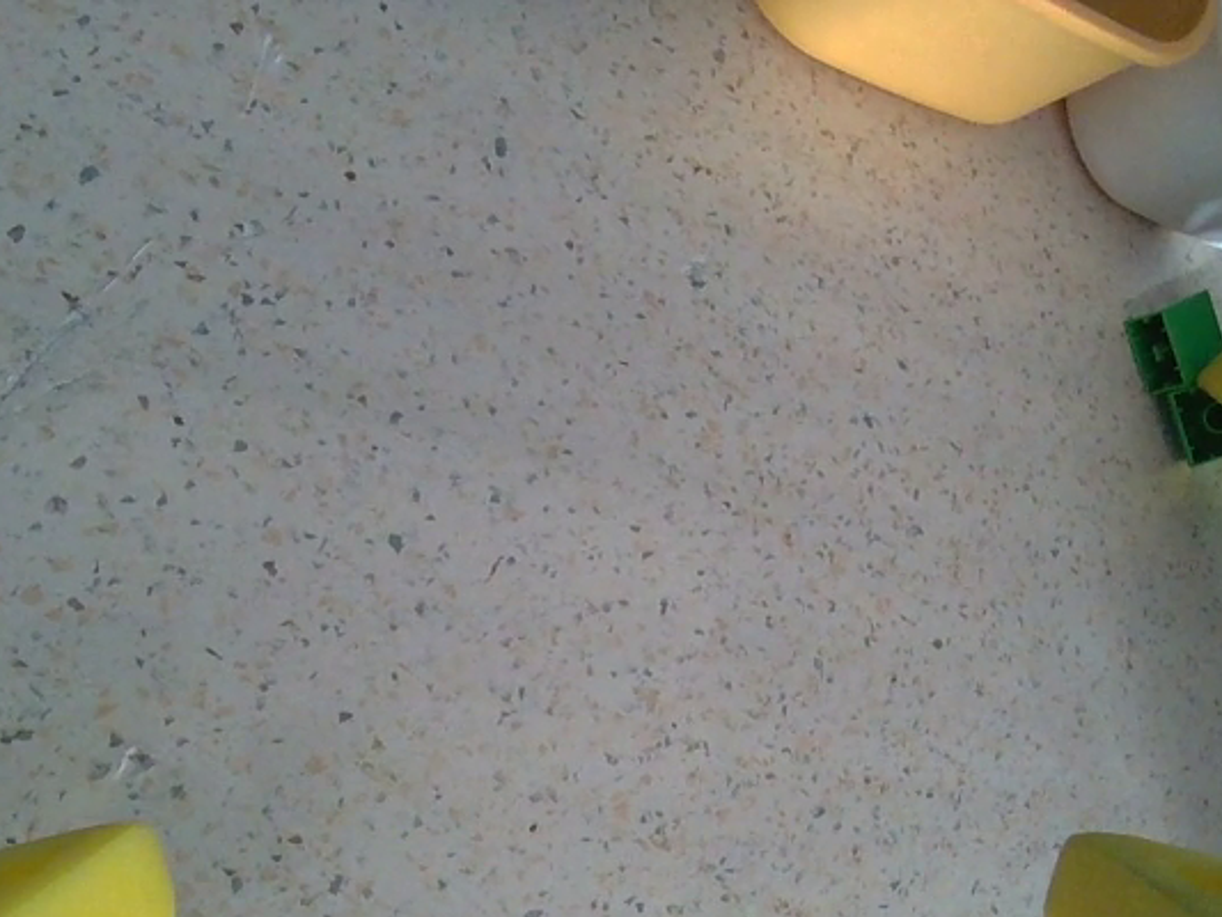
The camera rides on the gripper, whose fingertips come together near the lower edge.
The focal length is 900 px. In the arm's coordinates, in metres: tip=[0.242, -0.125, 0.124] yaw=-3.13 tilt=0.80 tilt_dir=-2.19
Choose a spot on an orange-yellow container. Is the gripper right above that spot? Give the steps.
Orange-yellow container: at (973, 58)
Where the gripper would land: (335, 774)
Gap right in the picture ≈ 0.163 m
Gap up in the picture ≈ 0.200 m
Picture right, in the arm's axes = (cos(yaw), sin(yaw)) = (cos(-3.13), sin(-3.13)) = (-1.000, -0.012)
Picture up, in the arm's axes = (-sin(yaw), cos(yaw)) = (0.012, -1.000)
Move = gap right * picture right + gap up * picture up = 0.163 * (-1.000, -0.012) + 0.200 * (0.012, -1.000) = (-0.161, -0.202) m
Goal = tip + move = (0.242, -0.125) + (-0.161, -0.202) = (0.081, -0.327) m
Distance to move = sqrt((-0.161)^2 + (-0.202)^2) = 0.258 m
Lined up (within 0.02 m)? 0.258 >= 0.02, so no
